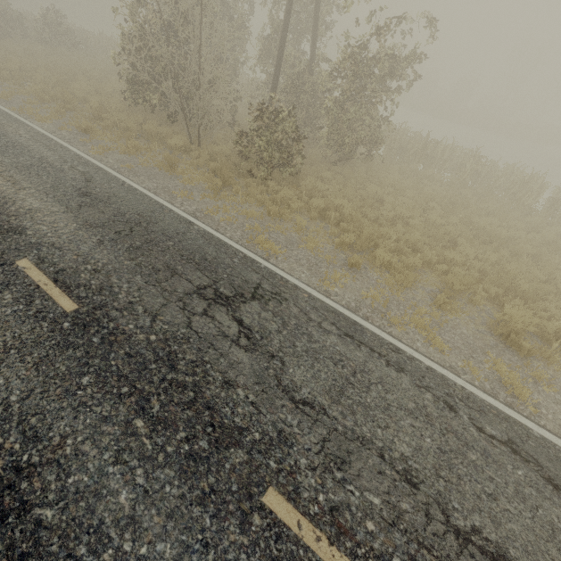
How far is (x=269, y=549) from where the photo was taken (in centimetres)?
299

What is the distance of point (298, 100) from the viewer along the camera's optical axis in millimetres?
14004

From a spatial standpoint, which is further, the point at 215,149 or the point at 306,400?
the point at 215,149

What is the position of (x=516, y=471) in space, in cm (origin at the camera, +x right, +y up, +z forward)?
(346, -280, 417)

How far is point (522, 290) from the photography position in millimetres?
7958

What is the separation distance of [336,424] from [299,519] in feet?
4.15

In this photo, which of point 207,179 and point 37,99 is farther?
point 37,99

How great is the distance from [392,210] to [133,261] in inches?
367

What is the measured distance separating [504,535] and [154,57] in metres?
16.9

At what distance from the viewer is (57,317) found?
4.59m

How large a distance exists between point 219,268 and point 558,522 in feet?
21.7

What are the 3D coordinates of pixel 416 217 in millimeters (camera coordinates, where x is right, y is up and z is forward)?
(5245, 2433, 10989)

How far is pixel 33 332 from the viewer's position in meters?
4.32

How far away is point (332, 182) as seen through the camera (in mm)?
11961

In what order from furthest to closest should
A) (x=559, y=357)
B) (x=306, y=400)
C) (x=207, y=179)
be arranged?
(x=207, y=179), (x=559, y=357), (x=306, y=400)

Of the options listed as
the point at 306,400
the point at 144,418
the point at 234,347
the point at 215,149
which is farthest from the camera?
the point at 215,149

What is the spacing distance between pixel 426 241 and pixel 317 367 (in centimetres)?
700

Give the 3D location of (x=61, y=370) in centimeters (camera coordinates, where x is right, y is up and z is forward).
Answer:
(-305, -126, 398)

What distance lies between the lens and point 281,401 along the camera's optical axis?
4238 millimetres

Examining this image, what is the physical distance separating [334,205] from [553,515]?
8.96m

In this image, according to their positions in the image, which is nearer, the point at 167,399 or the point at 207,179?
the point at 167,399

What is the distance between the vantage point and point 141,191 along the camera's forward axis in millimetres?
8342

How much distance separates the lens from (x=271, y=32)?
1344 cm
